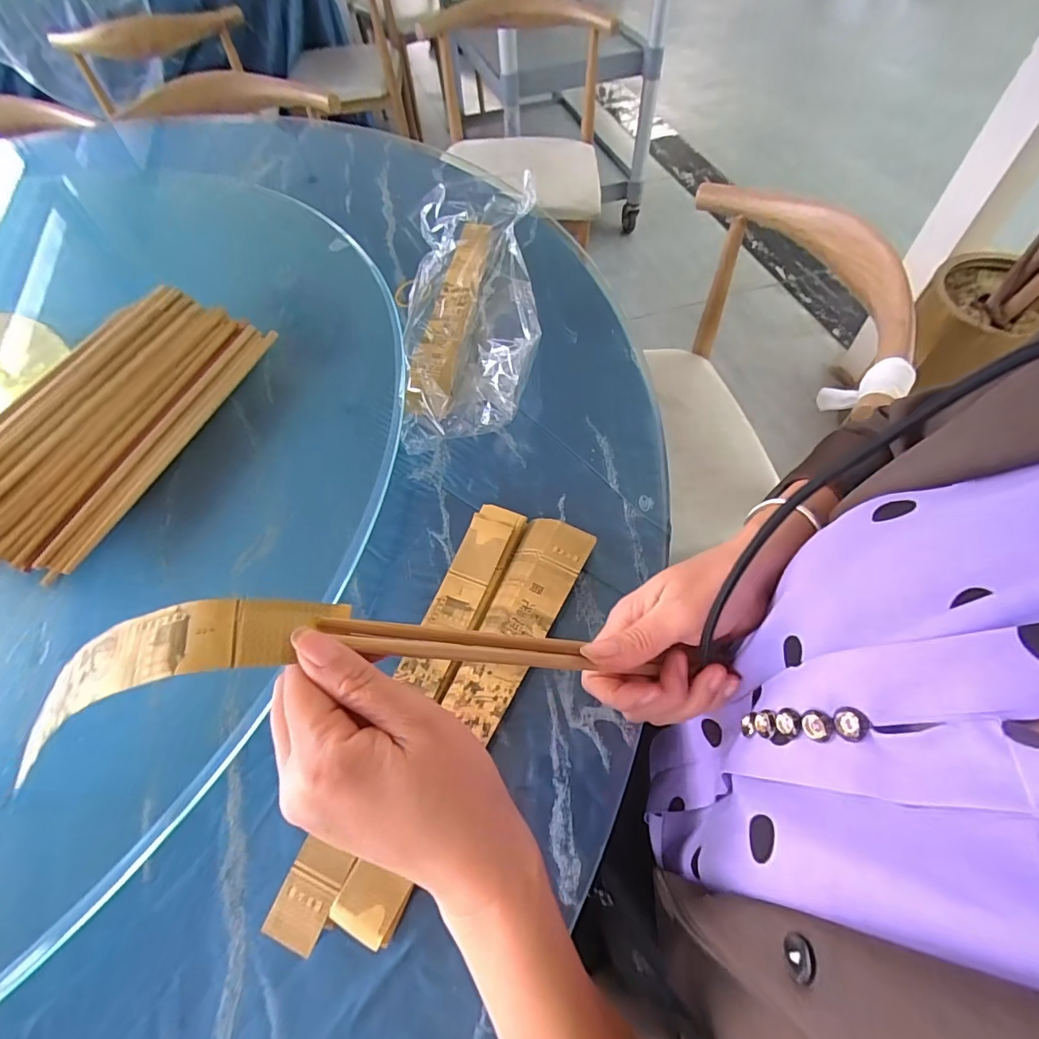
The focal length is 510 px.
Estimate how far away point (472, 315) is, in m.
0.454
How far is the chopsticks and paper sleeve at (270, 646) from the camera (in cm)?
23.1
